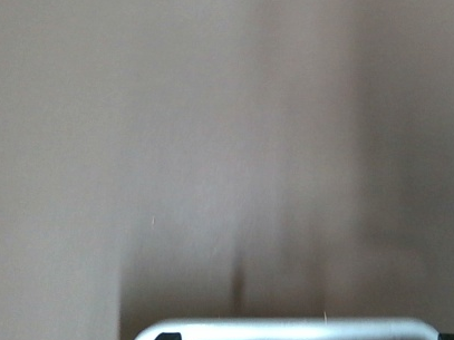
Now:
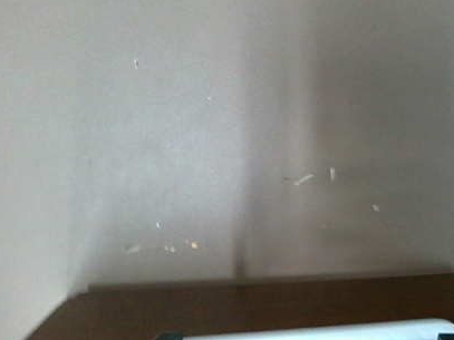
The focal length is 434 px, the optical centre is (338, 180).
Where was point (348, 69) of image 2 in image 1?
[341, 224]
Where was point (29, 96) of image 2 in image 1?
[62, 250]
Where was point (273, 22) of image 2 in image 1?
[275, 185]
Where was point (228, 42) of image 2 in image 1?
[234, 203]
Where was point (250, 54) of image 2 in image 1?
[253, 212]
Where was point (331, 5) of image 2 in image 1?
[326, 169]
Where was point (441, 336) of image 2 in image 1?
on the gripper
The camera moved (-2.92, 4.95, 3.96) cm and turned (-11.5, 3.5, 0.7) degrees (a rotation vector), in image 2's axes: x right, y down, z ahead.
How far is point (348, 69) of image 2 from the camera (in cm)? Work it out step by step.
Match in image 1: (341, 224)
Lens distortion: small
Corrected for the turn = (341, 224) rotated by (11.5, -3.5, -0.7) degrees = (314, 137)
Parallax in y = 137 − 69 = 68 px
Pixels from centre = 137 − 180 = -43 px
Depth = (focal length × move down − pixels from centre × move ahead) ÷ parallax = (434 × 4.95 − (-43) × 3.96) ÷ 68 = (2148.3 − (-170.28)) ÷ 68 = 2318.58 ÷ 68 = 34.1 cm
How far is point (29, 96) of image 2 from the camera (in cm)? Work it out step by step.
Match in image 1: (62, 250)
Lens distortion: small
Corrected for the turn = (62, 250) rotated by (11.5, -3.5, -0.7) degrees = (28, 167)
Parallax in y = 167 − 96 = 71 px
Pixels from centre = 167 − 180 = -13 px
Depth = (focal length × move down − pixels from centre × move ahead) ÷ parallax = (434 × 4.95 − (-13) × 3.96) ÷ 71 = (2148.3 − (-51.48)) ÷ 71 = 2199.78 ÷ 71 = 31.0 cm
